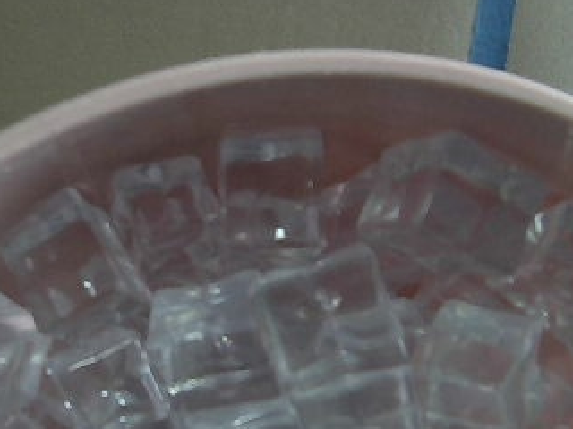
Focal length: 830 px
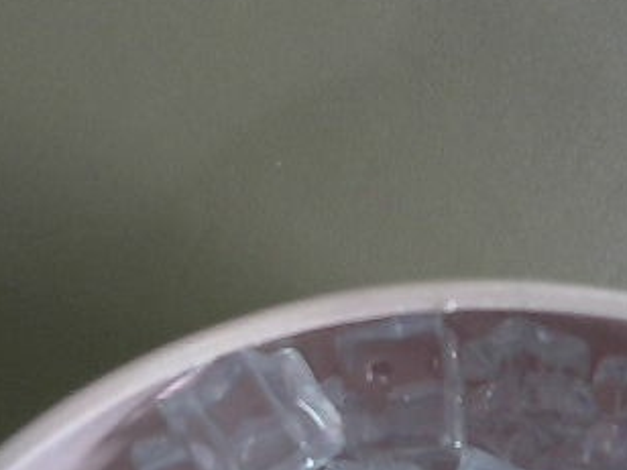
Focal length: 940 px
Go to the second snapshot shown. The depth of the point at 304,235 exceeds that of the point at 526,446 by 0.049 m.
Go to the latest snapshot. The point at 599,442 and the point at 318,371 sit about 0.052 m from each other.
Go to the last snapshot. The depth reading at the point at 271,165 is 0.218 m.
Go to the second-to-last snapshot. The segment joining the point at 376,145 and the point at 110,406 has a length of 0.074 m.
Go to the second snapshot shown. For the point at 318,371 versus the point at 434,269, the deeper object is the point at 434,269.
